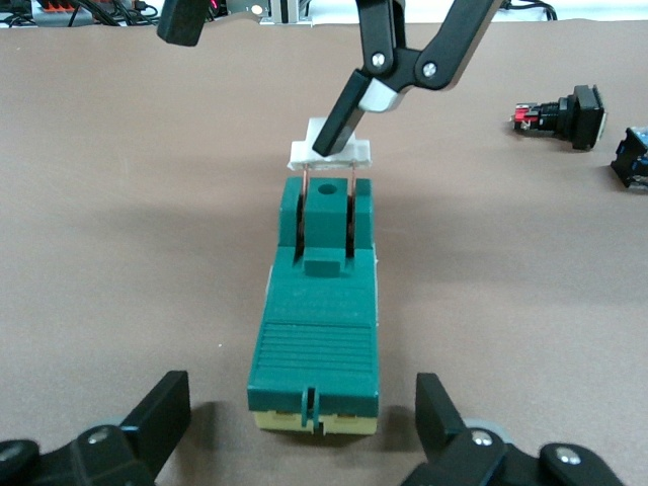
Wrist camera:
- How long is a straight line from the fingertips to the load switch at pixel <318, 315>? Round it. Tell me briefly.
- The distance separating the load switch at pixel <318, 315> from the fingertips is 0.04 metres.
